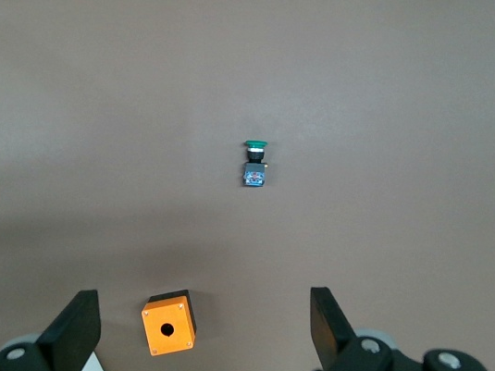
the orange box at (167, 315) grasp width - 8 centimetres.
